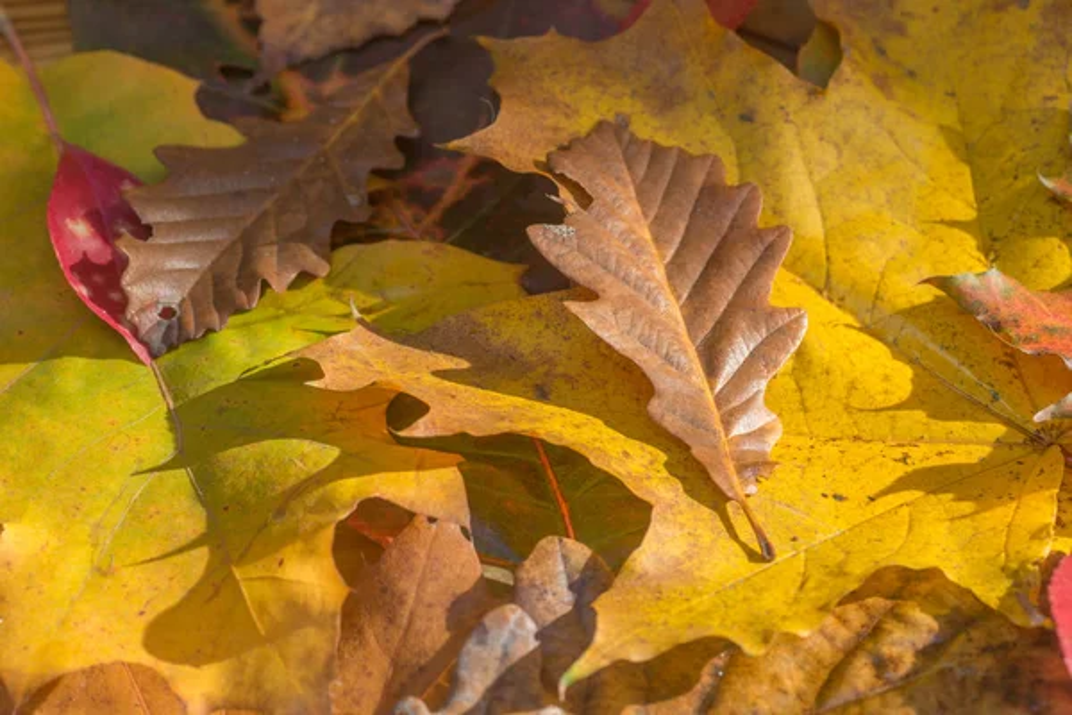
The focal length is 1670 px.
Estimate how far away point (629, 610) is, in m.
0.346
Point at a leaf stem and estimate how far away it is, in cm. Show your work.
Location: (556, 490)
Edges: (535, 438), (574, 538)
Size in the image = √((574 − 535)² + (538 − 438)²) = 107 px
Physical size ≈ 2.6 cm
Distance from the camera = focal length × physical size ÷ size in the image = 1670 × 2.6 ÷ 107 = 40.6 cm
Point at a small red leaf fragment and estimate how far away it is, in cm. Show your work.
Location: (95, 235)
Edges: (77, 147), (145, 363)
Size in the image = √((145 − 77)² + (363 − 147)²) = 226 px
Physical size ≈ 6.0 cm
Distance from the camera = focal length × physical size ÷ size in the image = 1670 × 6.0 ÷ 226 = 44.3 cm
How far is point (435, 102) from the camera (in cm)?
51.0
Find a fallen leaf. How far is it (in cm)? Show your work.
Location: (688, 506)
Edges: (302, 351), (1042, 549)
Size in the image = √((1042 − 302)² + (549 − 351)²) = 766 px
Physical size ≈ 17.2 cm
Distance from the camera = focal length × physical size ÷ size in the image = 1670 × 17.2 ÷ 766 = 37.5 cm
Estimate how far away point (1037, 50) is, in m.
0.442
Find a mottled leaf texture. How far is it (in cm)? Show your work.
Location: (679, 294)
Edges: (604, 122), (772, 555)
Size in the image = √((772 − 604)² + (555 − 122)²) = 464 px
Physical size ≈ 11.0 cm
Distance from the camera = focal length × physical size ÷ size in the image = 1670 × 11.0 ÷ 464 = 39.6 cm
